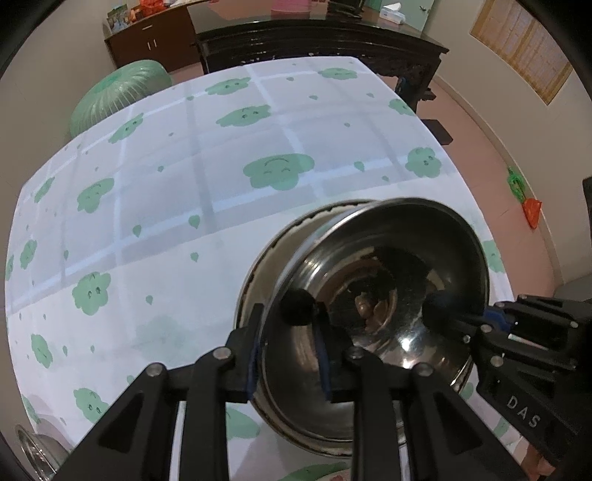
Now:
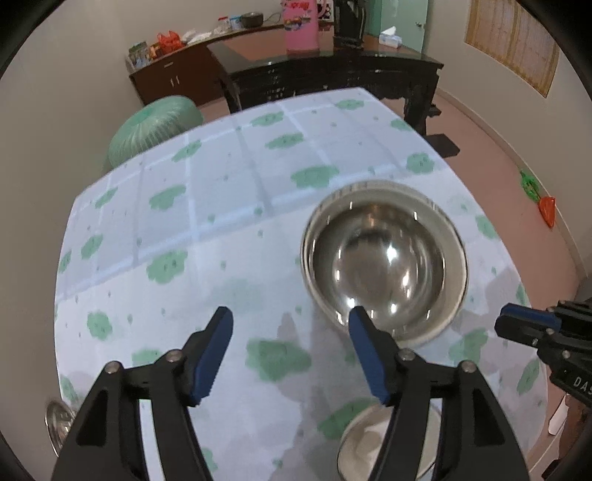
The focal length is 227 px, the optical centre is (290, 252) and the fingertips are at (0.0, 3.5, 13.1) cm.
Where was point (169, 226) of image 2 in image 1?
[93, 237]
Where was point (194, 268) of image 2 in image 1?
[117, 299]
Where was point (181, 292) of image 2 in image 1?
[107, 328]
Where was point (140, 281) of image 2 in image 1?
[68, 306]
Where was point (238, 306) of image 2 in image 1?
[167, 355]
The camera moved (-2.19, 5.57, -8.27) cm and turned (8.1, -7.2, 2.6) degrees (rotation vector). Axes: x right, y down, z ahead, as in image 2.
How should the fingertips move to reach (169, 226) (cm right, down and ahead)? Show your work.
Same point in image 1: (93, 237)
Lens distortion: noticeable, but triangulation still works here
Without the rotation = (93, 237) rotated by (-8.1, 7.2, -2.6) degrees = (138, 277)
Parallax in y = 277 - 226 = 51 px
Pixels from centre = 277 - 252 = 25 px
Depth = (focal length * move down - pixels from centre * move ahead) / parallax = (227 * 5.57 - 25 * (-8.27)) / 51 = (1264.39 - (-206.75)) / 51 = 1471.14 / 51 = 28.8 cm
Right of the camera ≈ -17.0 cm
Down from the camera ≈ -3.6 cm
From the fingertips = (right, down, depth) - fingertips = (-17.0, -3.6, 28.8) - (0.0, 3.5, 13.1) = (-17.0, -7.1, 15.7) cm
Between the fingers? no
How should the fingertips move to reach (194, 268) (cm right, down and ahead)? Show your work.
Same point in image 1: (117, 299)
Lens distortion: too large to triangulate
Depth by eye ≈ 25.9 cm
Right of the camera ≈ -11.6 cm
Down from the camera ≈ 1.9 cm
From the fingertips = (right, down, depth) - fingertips = (-11.6, 1.9, 25.9) - (0.0, 3.5, 13.1) = (-11.6, -1.6, 12.8) cm
Between the fingers? no
